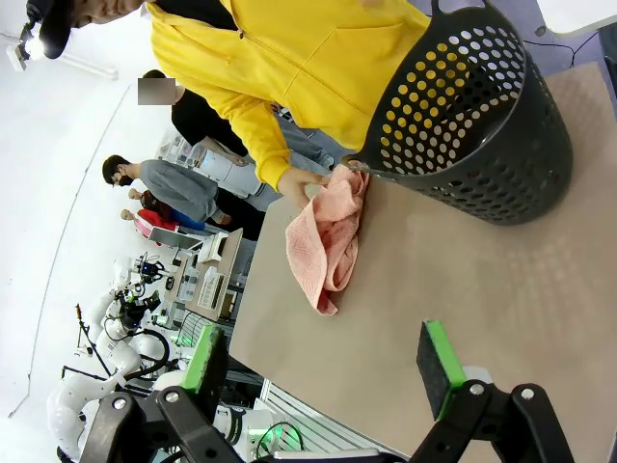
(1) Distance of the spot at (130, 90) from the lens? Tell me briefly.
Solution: Maybe 12.2 feet.
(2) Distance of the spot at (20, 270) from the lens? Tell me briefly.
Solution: Maybe 9.8 feet.
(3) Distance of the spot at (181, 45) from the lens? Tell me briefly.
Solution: Maybe 2.0 feet.
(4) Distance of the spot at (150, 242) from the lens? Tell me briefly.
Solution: Maybe 12.3 feet.
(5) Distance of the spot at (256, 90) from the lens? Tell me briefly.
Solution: Maybe 2.3 feet.
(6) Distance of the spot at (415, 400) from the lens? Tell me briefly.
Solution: Maybe 1.6 feet.
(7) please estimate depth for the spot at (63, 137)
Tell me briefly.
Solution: 10.8 feet, roughly.
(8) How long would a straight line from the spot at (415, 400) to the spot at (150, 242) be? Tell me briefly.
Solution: I get 12.6 feet.
